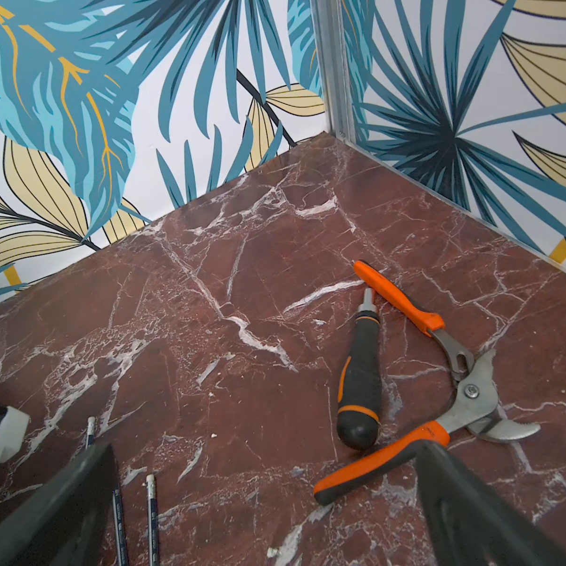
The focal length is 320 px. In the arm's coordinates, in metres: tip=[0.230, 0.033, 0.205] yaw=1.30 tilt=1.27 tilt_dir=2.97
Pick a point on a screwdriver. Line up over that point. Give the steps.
Screwdriver: pixel (360, 376)
Spot straight below the gripper: (346, 556)
Gap right in the picture ≈ 0.035 m
Gap up in the picture ≈ 0.107 m
Picture right, in the arm's axes = (cos(yaw), sin(yaw)) = (cos(1.30), sin(1.30)) = (0.267, 0.964)
Picture up, in the arm's axes = (-sin(yaw), cos(yaw)) = (-0.964, 0.267)
Move = gap right × picture right + gap up × picture up = 0.035 × (0.267, 0.964) + 0.107 × (-0.964, 0.267) = (-0.094, 0.062) m
Goal = tip + move = (0.230, 0.033) + (-0.094, 0.062) = (0.136, 0.095) m
Length of the move = √((-0.094)² + 0.062²) = 0.113 m
Lined up to begin with (within 0.02 m)? 0.113 ≥ 0.02, so no
